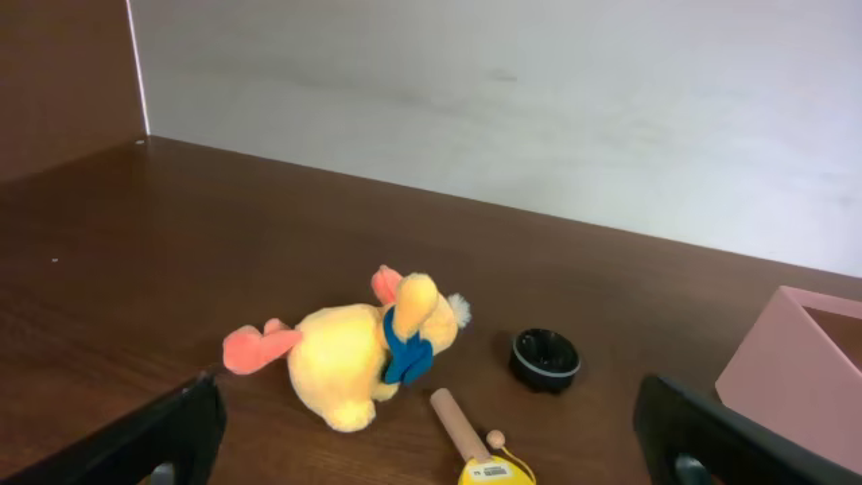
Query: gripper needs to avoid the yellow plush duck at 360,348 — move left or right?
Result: right
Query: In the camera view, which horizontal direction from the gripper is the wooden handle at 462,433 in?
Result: right
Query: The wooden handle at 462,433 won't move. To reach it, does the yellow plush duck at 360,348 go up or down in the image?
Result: down
